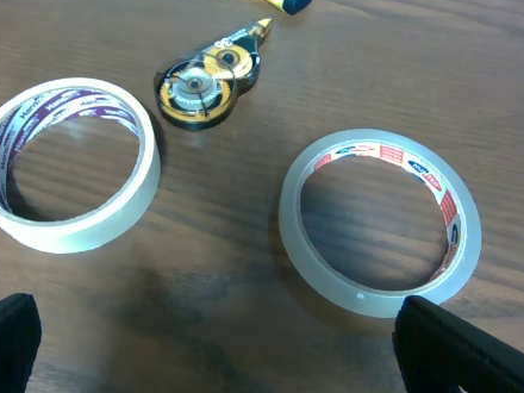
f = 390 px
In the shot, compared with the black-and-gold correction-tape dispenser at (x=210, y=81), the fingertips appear lower.
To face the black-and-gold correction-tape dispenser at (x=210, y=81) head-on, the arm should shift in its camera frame up.
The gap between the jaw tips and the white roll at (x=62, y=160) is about 149 mm.
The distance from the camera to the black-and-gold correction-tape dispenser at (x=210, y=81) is 221 mm.
